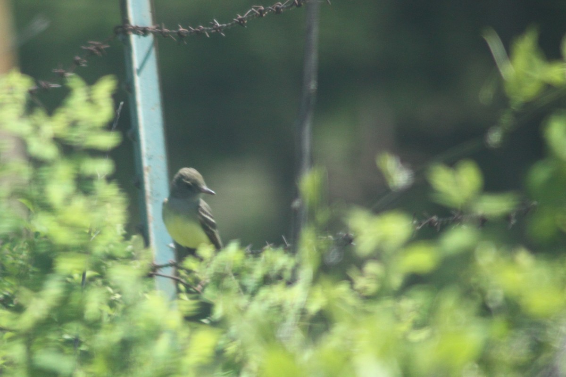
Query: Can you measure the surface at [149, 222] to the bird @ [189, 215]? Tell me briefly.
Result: The surface at [149, 222] and the bird @ [189, 215] are 321 mm apart.
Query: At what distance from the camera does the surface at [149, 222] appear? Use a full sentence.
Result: The z-distance from the camera to the surface at [149, 222] is 1142 mm.
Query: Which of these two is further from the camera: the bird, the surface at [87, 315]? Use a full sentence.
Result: From the camera's viewpoint, the farther of the bird and the surface at [87, 315] is the bird.
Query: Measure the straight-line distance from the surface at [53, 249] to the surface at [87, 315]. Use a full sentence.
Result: The straight-line distance between the surface at [53, 249] and the surface at [87, 315] is 56 mm.
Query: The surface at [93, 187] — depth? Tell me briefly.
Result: The depth at the surface at [93, 187] is 851 mm.
